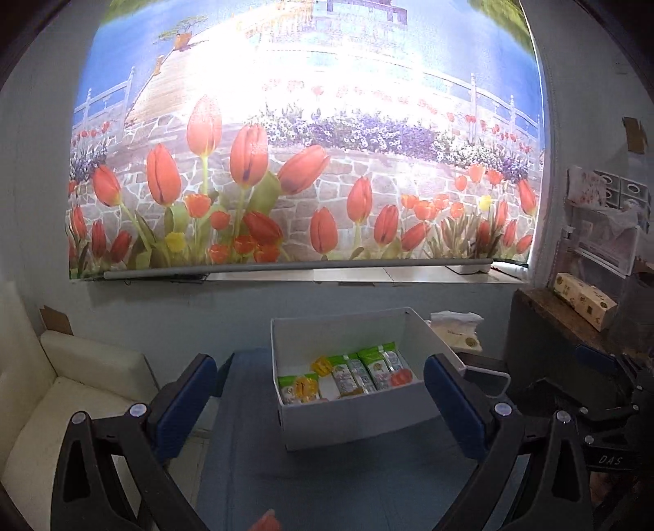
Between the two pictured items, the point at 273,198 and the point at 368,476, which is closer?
the point at 368,476

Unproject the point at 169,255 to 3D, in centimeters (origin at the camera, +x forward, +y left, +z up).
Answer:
(49.0, 34.5, 6.1)

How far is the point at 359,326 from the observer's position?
19.48 inches

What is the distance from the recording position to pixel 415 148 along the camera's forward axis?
18.76 inches

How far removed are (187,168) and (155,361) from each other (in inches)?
23.72

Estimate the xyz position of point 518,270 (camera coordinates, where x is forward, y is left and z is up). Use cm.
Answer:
(68.4, -68.5, 4.1)

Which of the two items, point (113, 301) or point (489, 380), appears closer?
point (489, 380)

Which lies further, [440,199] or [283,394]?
[440,199]

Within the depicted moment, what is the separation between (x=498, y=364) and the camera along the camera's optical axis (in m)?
0.394

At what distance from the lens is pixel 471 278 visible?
659mm

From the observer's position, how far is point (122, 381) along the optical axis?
0.566 meters

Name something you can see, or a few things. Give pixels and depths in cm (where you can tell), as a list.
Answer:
- red jelly cup (401,378): 40.6 cm
- yellow jelly cup (323,364): 48.1 cm
- small red snack (266,523)
- white cardboard box (360,421): 31.0 cm

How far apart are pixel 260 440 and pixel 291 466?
0.067 m

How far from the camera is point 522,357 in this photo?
797 mm

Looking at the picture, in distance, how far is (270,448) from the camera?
12.49 inches

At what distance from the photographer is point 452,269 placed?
0.711 m

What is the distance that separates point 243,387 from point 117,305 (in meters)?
0.509

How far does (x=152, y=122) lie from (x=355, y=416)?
0.665 meters
